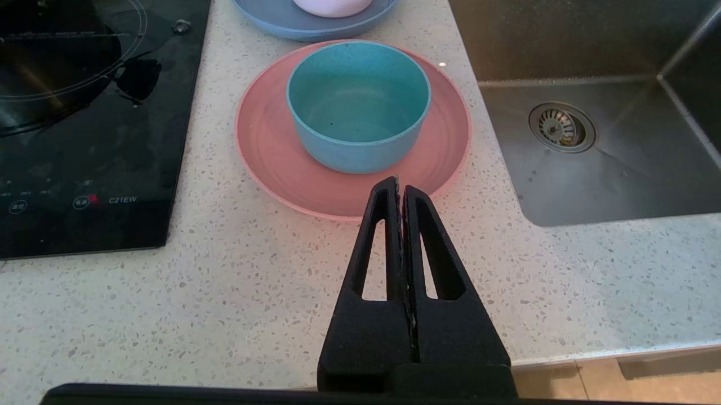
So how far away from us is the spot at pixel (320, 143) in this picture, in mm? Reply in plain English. Looks like 263 millimeters.
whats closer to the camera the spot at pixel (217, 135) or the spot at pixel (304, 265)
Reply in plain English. The spot at pixel (304, 265) is nearer the lens.
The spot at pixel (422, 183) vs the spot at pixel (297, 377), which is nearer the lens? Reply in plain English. Looks like the spot at pixel (297, 377).
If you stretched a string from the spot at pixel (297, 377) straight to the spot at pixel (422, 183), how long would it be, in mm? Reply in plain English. About 168 millimeters, straight-line.
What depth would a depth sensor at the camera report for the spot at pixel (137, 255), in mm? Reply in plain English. About 270 millimeters from the camera.
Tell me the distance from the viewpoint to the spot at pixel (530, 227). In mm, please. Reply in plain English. The spot at pixel (530, 227) sits about 287 millimeters away.
